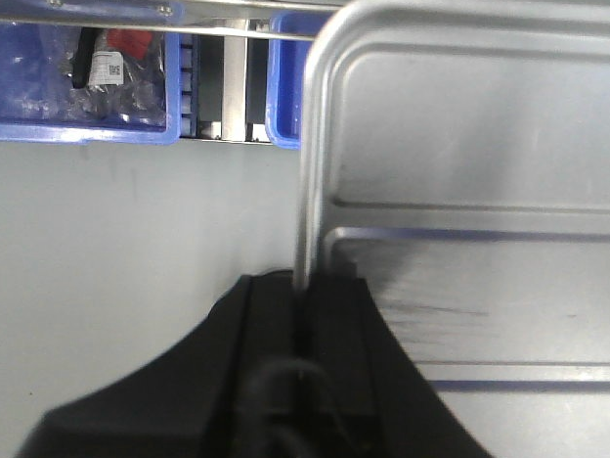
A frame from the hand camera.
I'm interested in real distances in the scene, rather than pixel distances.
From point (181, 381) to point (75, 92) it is 75.6 centimeters.
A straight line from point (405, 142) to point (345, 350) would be 6.0 centimeters long.
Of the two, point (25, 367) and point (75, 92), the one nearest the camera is point (75, 92).
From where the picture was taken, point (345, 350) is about 8.6 centimeters away.
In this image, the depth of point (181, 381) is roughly 7.2 centimeters.
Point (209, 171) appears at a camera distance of 107.5 centimeters.
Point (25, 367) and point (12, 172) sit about 40.7 centimeters from each other.
